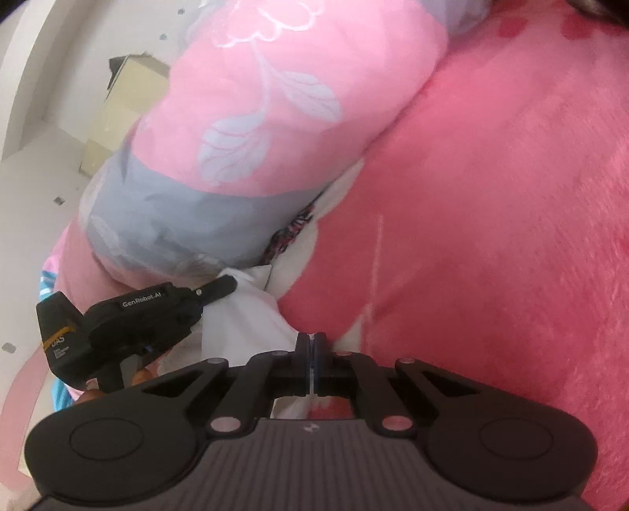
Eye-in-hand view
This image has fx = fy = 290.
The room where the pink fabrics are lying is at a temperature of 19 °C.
1. Looking at this photo, what's the depth of the spot at [118, 114]?
approximately 156.2 centimeters
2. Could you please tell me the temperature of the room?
19 °C
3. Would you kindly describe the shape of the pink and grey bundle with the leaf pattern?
It is a long, rounded, puffy roll.
4. Between the pink blanket at [491, 236] and the white garment at [244, 322], what's closest to the camera?
the pink blanket
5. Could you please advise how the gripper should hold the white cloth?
Gently, by a loose fold.
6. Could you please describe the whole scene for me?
A black gripper is in the foreground, close to a piece of white cloth. Around it are soft pink fabrics, including a plush red-pink one on the right and a pink and grey one with a leaf pattern. On the left is another black device, with a pale floor behind it.
